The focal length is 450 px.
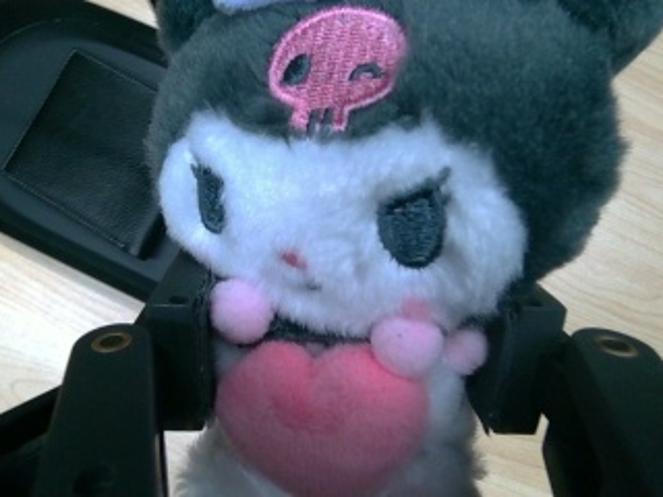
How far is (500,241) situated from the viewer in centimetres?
6.9

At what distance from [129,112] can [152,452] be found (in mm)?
270

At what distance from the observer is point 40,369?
10.99 inches

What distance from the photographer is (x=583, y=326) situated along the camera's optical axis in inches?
11.82

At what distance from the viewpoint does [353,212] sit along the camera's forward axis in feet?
0.226

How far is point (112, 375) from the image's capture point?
6.1 cm

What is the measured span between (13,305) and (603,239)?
390mm

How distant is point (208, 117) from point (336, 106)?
0.020m

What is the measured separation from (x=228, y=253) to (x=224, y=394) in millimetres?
25

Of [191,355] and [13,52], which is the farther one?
[13,52]

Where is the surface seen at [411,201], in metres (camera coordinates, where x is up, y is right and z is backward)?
(0.007, 0.012, -0.068)

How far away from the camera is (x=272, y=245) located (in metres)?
0.072

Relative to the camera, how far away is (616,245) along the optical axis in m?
0.306

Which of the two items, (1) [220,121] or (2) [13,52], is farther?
(2) [13,52]

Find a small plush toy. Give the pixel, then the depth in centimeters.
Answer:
[355, 195], 6.8 centimeters

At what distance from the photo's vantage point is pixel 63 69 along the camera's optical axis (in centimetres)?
27.7

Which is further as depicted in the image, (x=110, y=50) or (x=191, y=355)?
(x=110, y=50)

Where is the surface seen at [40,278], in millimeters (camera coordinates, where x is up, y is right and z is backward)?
(-20, -194, -283)
